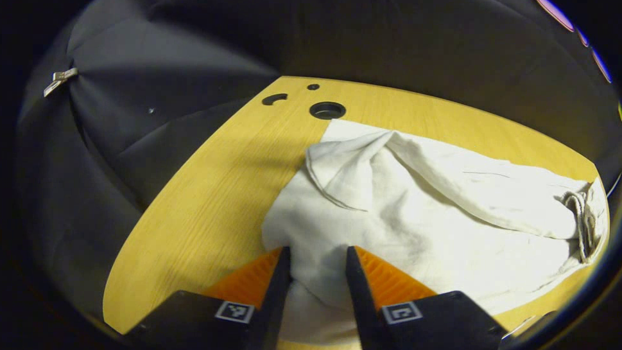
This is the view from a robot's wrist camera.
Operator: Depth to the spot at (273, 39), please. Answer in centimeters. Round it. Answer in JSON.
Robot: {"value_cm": 30}
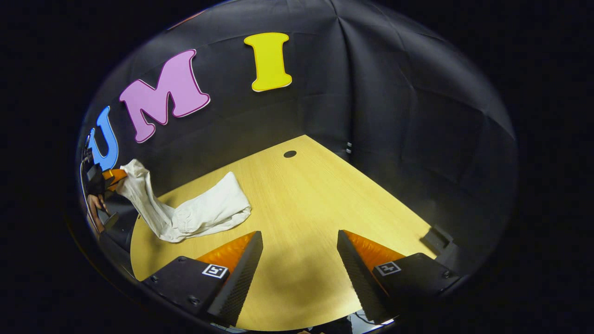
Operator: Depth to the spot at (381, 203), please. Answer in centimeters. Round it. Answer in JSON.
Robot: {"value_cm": 33}
